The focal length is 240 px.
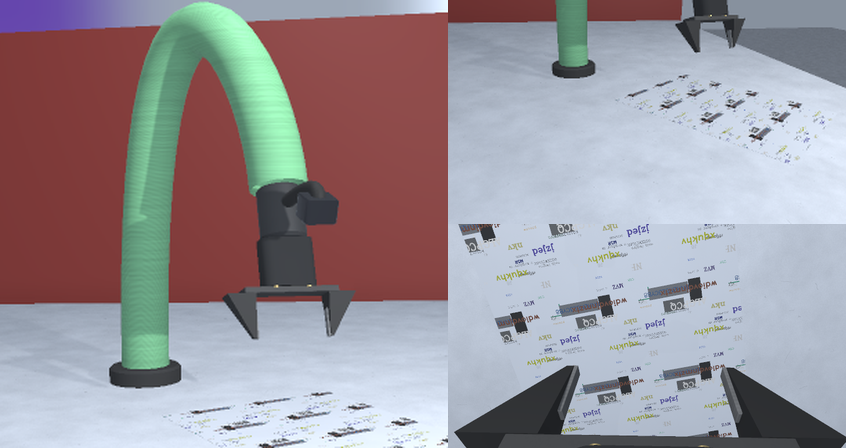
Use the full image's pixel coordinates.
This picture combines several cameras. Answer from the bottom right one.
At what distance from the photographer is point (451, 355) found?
21.9 cm

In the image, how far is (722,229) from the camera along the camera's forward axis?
7.53 inches

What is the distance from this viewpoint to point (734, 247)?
0.196 m

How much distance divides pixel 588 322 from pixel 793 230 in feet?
0.598

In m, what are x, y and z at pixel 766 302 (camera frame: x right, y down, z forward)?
(0.102, -0.029, 0.209)

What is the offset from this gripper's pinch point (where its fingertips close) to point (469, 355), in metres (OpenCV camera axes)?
(-0.161, 0.000, 0.096)

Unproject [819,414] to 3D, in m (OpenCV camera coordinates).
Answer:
(0.172, 0.078, 0.244)

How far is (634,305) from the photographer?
0.682 feet

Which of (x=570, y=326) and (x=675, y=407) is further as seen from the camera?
(x=675, y=407)

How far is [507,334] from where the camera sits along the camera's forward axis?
0.701 ft

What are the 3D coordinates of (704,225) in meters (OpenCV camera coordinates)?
(0.045, -0.086, 0.190)

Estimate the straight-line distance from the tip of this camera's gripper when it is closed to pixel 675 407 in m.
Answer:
0.130

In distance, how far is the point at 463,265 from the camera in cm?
19.6

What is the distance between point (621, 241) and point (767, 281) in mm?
124

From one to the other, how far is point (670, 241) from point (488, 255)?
14.5 cm

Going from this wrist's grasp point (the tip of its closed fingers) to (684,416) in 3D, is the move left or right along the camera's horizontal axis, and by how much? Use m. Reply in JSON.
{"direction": "right", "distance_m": 0.035}

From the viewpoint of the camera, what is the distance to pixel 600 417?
241 millimetres

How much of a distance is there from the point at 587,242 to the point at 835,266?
0.666 ft

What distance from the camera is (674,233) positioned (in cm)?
19.2

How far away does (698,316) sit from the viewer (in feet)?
0.695

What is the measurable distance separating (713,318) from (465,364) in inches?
8.91

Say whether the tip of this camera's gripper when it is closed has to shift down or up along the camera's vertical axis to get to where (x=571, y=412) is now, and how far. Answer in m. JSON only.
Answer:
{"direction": "down", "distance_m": 0.057}

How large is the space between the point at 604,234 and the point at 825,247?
178 millimetres

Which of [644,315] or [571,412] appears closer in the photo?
[644,315]
